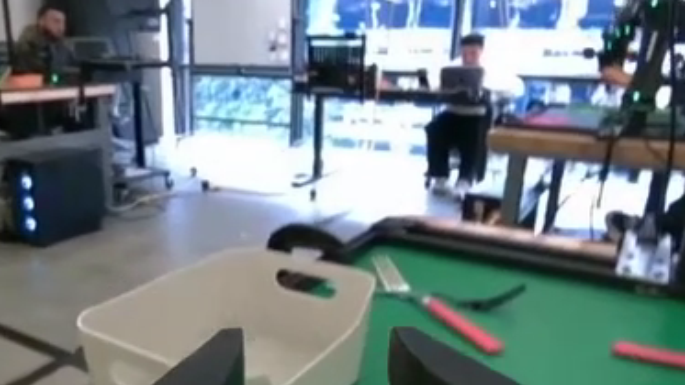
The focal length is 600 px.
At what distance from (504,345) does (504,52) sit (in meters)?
4.32

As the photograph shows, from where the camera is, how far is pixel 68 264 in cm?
299.1

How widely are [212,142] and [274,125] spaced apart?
636 mm

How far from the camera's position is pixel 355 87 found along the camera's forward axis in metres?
4.74

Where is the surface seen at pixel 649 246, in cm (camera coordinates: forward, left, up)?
(78.0, -37.2, -6.9)

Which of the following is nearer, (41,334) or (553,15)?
(41,334)

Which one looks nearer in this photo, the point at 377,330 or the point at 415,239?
the point at 377,330

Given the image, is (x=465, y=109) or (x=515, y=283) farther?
(x=465, y=109)

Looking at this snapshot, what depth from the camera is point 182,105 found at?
219.42 inches

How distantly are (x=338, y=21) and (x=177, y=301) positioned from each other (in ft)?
15.67

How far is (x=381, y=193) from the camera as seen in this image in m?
4.75

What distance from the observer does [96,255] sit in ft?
10.40

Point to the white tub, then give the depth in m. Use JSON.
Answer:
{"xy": [305, 374], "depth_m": 0.362}

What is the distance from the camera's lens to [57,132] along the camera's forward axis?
3.52 meters

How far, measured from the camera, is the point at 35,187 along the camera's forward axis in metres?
3.19

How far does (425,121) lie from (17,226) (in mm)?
3118

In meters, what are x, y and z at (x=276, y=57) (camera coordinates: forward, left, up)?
(5.230, 0.586, 1.154)

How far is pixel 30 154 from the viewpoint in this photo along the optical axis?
3278 millimetres
